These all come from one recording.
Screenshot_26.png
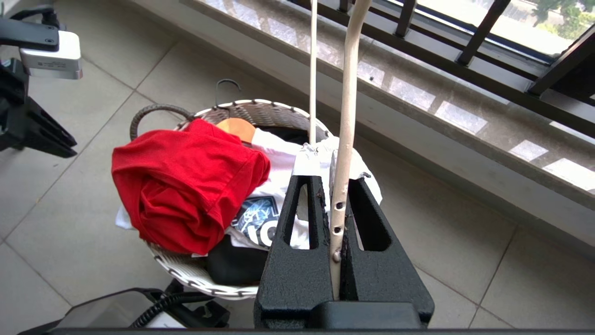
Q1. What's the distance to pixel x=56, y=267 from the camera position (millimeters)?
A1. 854 mm

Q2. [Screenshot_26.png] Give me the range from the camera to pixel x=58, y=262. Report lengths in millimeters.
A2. 858 mm

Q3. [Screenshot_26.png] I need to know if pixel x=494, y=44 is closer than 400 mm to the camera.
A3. nope

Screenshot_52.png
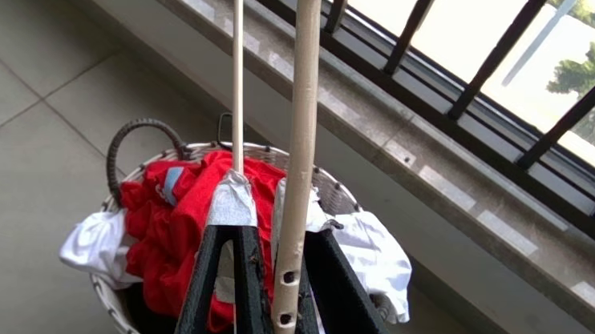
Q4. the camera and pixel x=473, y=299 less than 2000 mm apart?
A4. yep

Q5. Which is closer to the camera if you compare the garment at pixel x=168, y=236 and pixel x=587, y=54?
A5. the garment at pixel x=168, y=236

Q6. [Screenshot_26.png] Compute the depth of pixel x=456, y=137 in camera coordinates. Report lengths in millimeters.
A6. 584 mm

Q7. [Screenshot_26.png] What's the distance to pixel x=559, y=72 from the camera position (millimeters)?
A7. 456 mm

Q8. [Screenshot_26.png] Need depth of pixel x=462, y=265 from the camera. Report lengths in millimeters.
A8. 736 mm

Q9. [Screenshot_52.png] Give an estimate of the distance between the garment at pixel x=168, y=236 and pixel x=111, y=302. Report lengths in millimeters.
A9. 123 mm

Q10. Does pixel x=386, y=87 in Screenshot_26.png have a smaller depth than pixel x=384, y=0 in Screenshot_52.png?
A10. yep

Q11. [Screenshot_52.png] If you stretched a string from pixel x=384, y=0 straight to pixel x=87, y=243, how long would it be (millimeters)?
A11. 593 mm

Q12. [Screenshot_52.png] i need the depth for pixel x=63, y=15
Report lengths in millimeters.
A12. 1275 mm

